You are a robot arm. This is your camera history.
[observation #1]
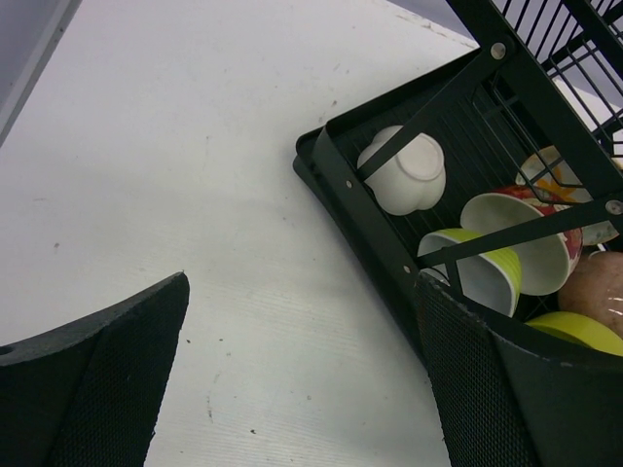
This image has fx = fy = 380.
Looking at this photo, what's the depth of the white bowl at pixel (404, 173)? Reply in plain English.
The camera is 0.365 meters from the white bowl at pixel (404, 173).

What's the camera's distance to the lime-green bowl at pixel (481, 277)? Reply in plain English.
It's about 0.353 meters away.

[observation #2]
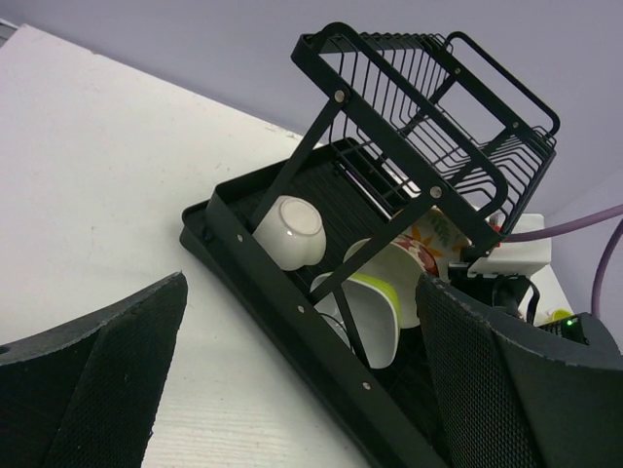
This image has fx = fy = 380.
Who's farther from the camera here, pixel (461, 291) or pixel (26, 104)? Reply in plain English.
Pixel (26, 104) is farther.

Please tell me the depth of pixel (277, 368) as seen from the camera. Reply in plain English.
Maybe 0.424 meters.

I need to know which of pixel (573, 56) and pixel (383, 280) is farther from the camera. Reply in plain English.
It would be pixel (573, 56).

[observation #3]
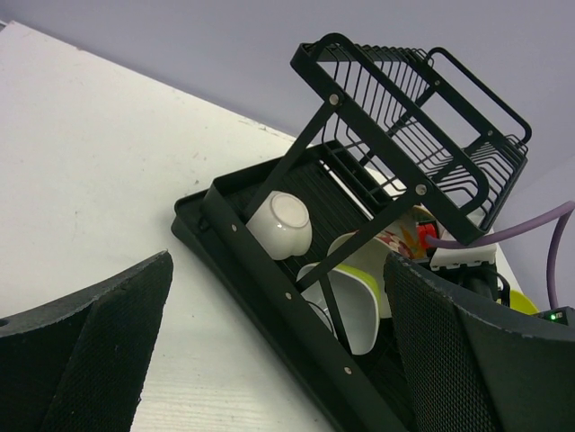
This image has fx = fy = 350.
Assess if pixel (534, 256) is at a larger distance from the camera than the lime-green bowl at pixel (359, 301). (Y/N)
Y.

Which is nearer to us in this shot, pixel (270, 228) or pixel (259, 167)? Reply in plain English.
I'd say pixel (270, 228).

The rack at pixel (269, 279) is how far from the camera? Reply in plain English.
0.389 meters from the camera.

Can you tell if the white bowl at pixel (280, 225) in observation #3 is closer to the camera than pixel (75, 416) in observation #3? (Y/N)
N.

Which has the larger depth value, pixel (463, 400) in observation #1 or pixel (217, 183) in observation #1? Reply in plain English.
That's pixel (217, 183) in observation #1.

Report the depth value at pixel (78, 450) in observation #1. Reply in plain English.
Pixel (78, 450) in observation #1 sits about 0.083 meters away.

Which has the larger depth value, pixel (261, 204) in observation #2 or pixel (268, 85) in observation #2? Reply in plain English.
Looks like pixel (268, 85) in observation #2.

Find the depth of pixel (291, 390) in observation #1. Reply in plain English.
Around 0.378 meters.

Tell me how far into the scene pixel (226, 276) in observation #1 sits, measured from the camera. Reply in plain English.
I'd estimate 0.389 meters.

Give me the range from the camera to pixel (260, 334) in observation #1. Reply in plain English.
0.383 meters from the camera.

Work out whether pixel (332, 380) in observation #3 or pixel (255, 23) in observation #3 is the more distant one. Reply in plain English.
The more distant is pixel (255, 23) in observation #3.

